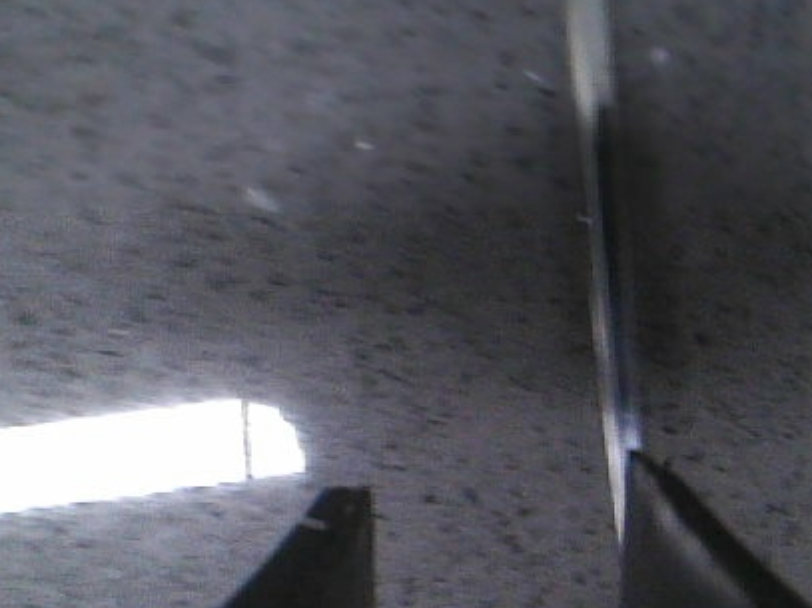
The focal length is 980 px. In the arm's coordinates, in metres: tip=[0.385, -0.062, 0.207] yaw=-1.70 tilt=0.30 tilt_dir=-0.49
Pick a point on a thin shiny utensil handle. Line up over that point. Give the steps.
Thin shiny utensil handle: pixel (585, 0)
Spot straight below the gripper: (457, 405)
Gap right in the image ≈ 0.029 m
Gap up in the image ≈ 0.084 m
Image right, in the arm's axes = (cos(yaw), sin(yaw)) = (cos(-1.70), sin(-1.70)) = (-0.129, -0.992)
Image up, in the arm's axes = (-sin(yaw), cos(yaw)) = (0.992, -0.129)
Move = gap right × image right + gap up × image up = 0.029 × (-0.129, -0.992) + 0.084 × (0.992, -0.129) = (0.080, -0.040) m
Target = tip + move = (0.385, -0.062) + (0.080, -0.040) = (0.465, -0.102) m
Length of the move = √(0.080² + (-0.040)²) = 0.089 m
Lined up already (within 0.02 m)? 0.089 ≥ 0.02, so no
